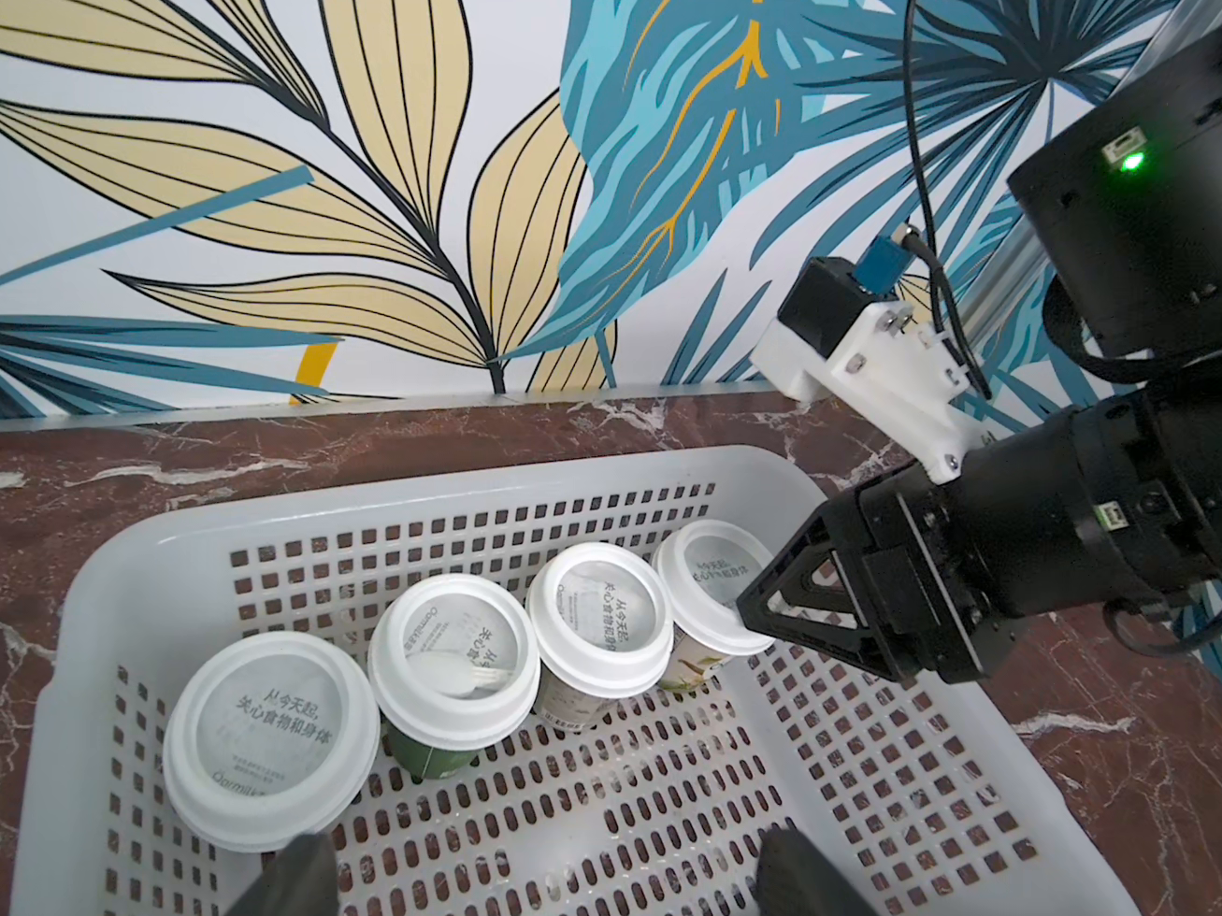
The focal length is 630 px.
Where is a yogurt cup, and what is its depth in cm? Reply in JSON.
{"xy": [275, 715], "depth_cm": 23.2}
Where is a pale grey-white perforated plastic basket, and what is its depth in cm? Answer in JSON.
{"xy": [549, 913], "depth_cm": 27.7}
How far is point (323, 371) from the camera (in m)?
0.464
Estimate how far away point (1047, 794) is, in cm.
25.8
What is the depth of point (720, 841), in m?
0.315
